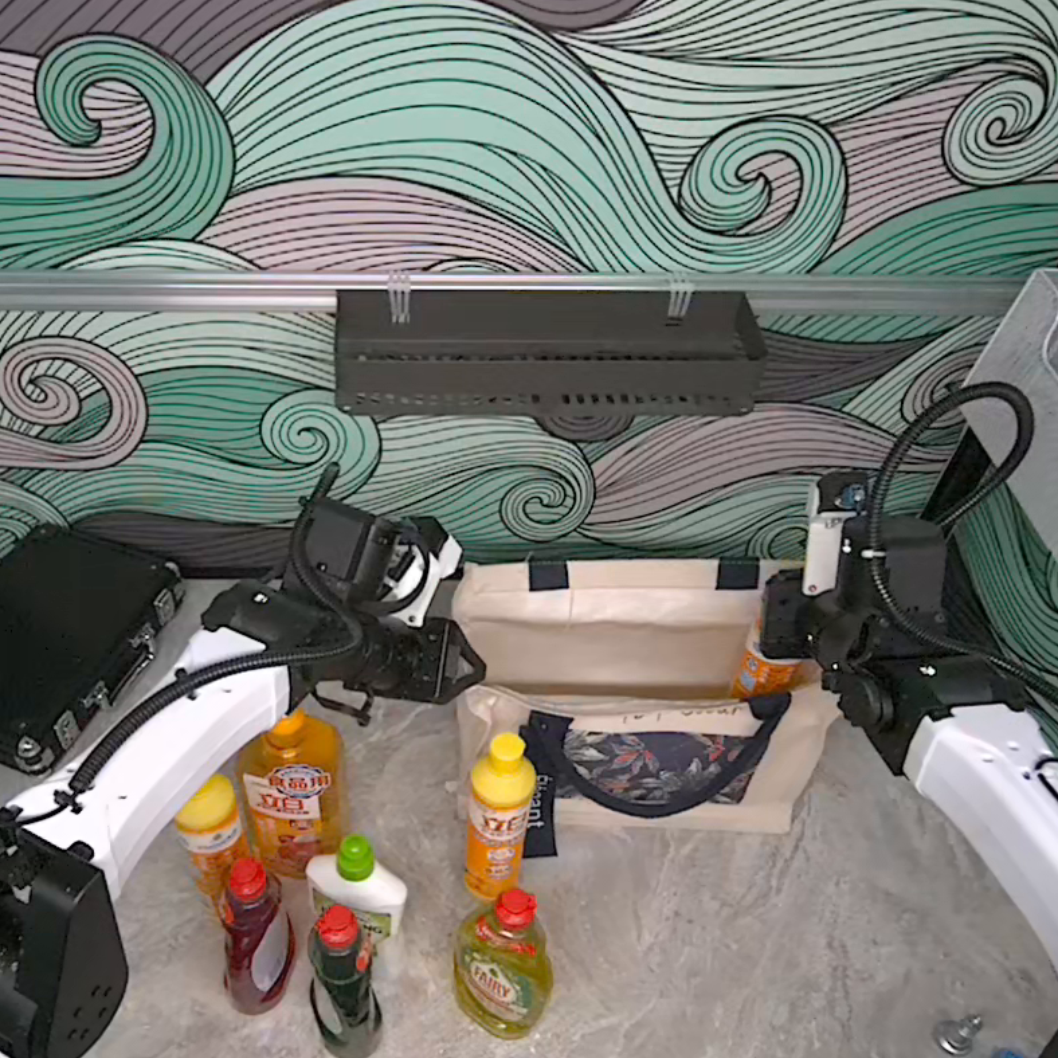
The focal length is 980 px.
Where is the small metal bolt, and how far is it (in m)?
(955, 1037), 0.848 m
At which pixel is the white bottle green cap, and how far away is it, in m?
(352, 877), 0.785 m
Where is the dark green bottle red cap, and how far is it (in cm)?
(349, 1017), 77.5 cm
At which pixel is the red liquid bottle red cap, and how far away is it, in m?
(261, 945), 0.793 m
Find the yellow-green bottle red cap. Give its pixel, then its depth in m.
(506, 974), 0.789 m
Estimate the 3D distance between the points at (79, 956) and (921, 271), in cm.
99.0
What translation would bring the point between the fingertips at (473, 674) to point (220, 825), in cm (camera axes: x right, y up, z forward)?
-21.0, -12.2, -5.2
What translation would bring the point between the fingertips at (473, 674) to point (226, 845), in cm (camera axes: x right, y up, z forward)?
-21.0, -14.3, -2.6
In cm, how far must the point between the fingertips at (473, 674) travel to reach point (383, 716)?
27.4
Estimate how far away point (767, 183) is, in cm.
90.7
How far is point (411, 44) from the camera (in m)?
0.825
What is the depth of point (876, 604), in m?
0.641
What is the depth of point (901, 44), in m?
0.828
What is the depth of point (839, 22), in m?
0.812
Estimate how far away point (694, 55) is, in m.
0.826
